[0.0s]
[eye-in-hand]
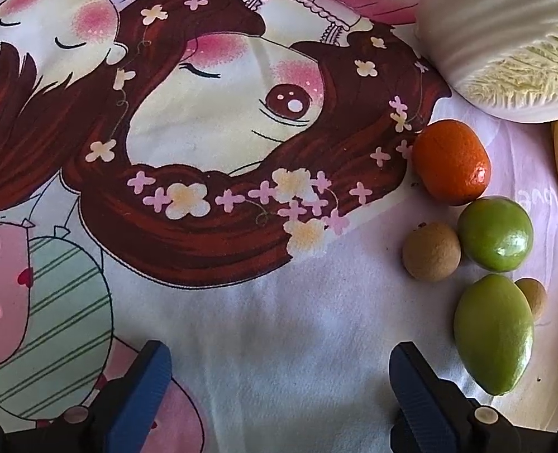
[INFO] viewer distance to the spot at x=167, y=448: 4 inches
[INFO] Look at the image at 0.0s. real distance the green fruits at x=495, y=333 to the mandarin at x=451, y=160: 3 inches
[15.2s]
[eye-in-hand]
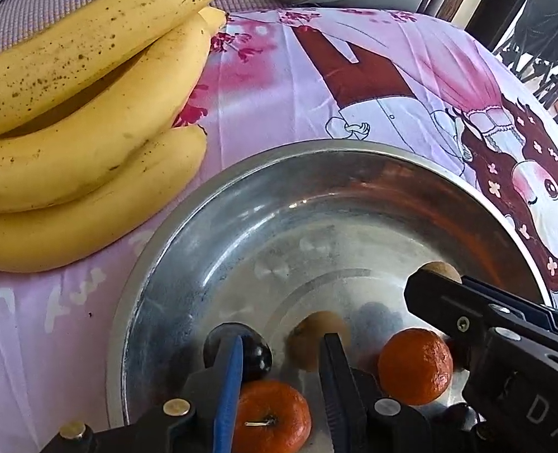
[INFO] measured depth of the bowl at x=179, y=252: 6 inches
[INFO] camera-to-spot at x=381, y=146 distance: 7 inches
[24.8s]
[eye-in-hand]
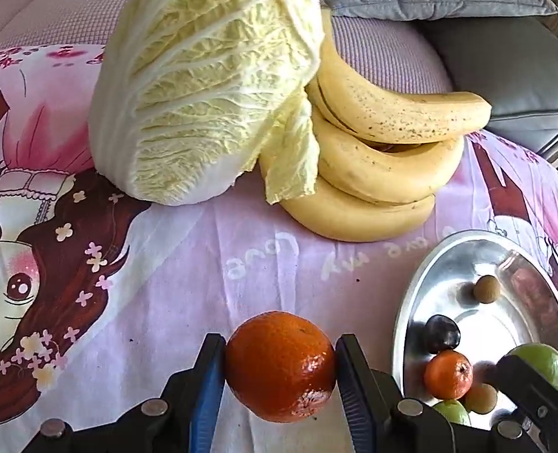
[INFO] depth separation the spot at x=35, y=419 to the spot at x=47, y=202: 3 inches
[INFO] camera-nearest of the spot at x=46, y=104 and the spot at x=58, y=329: the spot at x=58, y=329
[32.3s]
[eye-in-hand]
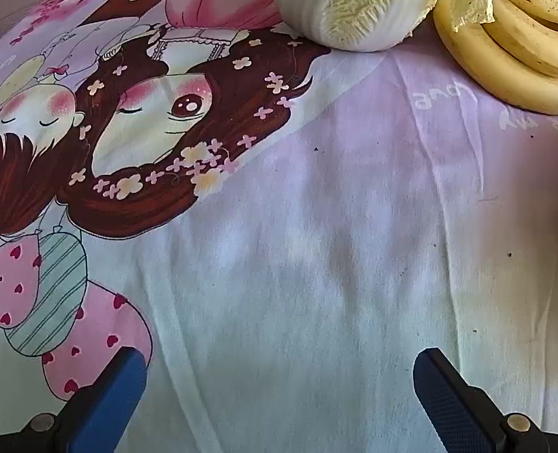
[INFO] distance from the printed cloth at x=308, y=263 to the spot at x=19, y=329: 7 inches
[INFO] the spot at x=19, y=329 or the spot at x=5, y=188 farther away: the spot at x=5, y=188
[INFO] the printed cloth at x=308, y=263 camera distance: 6 inches
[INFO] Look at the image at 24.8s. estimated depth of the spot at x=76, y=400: 6 inches
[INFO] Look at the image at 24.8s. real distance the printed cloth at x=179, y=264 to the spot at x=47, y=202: 4 inches
